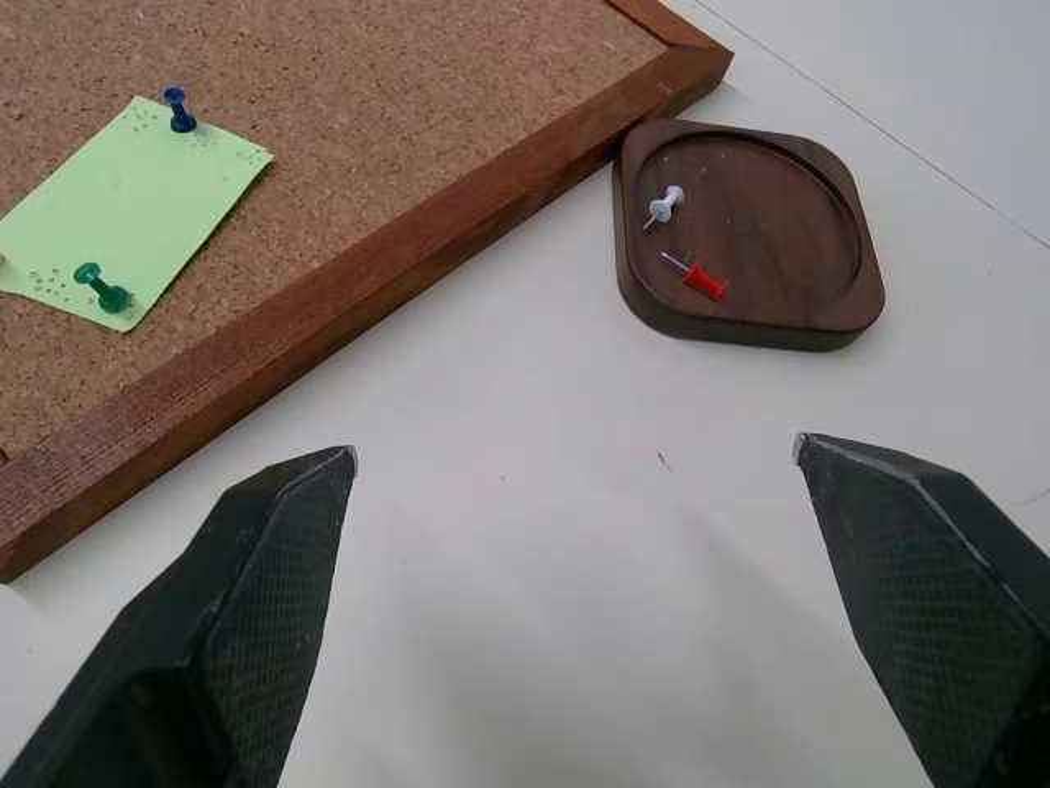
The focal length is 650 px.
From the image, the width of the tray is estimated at 91 mm.
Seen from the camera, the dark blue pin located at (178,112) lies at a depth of 200 mm.
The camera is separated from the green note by 188 mm.
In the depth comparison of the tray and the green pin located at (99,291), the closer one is the green pin.
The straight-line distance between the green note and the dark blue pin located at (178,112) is 36 mm.
